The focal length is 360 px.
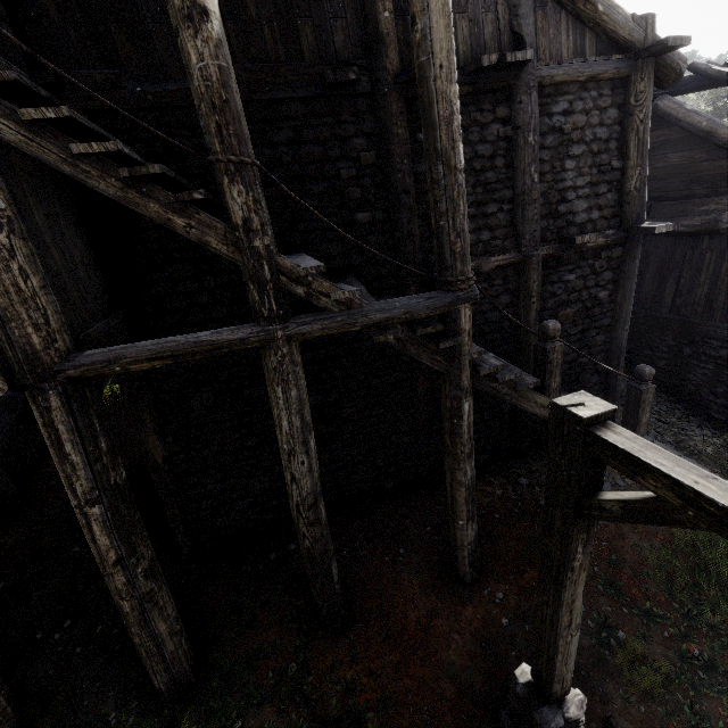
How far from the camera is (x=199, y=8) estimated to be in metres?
3.07

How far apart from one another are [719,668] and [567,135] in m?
8.49

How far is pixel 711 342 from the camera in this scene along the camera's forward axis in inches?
355

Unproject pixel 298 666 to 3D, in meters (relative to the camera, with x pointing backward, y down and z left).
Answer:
(-5.44, 4.51, 0.98)

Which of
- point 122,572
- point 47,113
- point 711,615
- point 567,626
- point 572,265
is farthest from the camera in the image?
point 572,265

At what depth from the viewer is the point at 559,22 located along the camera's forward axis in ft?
19.6

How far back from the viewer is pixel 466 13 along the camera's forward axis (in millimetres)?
5578

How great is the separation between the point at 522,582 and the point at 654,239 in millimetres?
9762

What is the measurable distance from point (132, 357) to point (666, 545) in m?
9.09

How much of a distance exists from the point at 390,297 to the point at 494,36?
4.38 metres

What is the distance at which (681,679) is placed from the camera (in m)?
4.89

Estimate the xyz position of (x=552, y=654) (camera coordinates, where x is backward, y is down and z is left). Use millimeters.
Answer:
(-3553, 2837, -1837)

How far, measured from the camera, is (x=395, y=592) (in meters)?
6.36

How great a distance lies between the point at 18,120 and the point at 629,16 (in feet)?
28.8

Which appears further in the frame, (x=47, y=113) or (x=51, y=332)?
(x=51, y=332)

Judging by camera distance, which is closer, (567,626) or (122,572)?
(567,626)

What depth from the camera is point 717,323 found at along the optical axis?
28.9 feet

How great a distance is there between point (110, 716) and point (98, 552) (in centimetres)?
283

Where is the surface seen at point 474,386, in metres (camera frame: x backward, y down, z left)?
(-5.13, 0.31, -1.56)

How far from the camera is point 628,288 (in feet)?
25.7

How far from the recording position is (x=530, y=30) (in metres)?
5.75

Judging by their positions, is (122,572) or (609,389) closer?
(122,572)

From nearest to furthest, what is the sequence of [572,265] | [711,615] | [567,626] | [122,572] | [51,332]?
1. [567,626]
2. [51,332]
3. [122,572]
4. [711,615]
5. [572,265]
